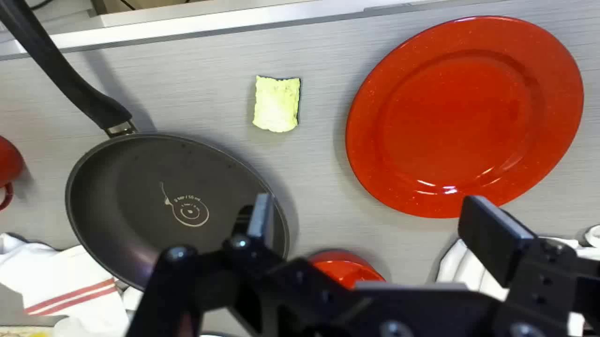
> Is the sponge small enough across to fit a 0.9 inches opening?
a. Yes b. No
b
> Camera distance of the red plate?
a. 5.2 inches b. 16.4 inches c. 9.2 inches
b
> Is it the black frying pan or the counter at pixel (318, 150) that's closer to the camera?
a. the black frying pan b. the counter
b
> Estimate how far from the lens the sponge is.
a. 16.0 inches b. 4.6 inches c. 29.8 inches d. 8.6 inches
a
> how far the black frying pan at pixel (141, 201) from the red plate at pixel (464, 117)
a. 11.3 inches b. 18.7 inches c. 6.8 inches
b
